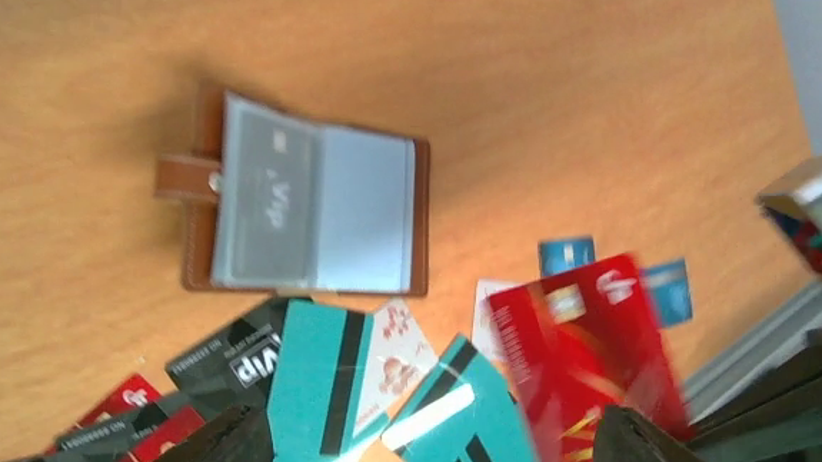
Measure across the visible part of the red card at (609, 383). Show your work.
Physical size ≈ 5.1 cm
Edges: (524, 412), (670, 363)
Size in pixels = sqrt((670 - 524)^2 + (412 - 363)^2) = 154 px
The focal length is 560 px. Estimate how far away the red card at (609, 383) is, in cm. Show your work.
Depth = focal length * physical size / size in pixels = 560 * 5.1 / 154 = 18.5 cm
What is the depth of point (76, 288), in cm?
27.4
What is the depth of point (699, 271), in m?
0.492
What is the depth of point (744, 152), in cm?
53.0
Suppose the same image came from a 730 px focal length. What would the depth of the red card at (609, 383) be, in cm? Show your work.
Depth = focal length * physical size / size in pixels = 730 * 5.1 / 154 = 24.2 cm
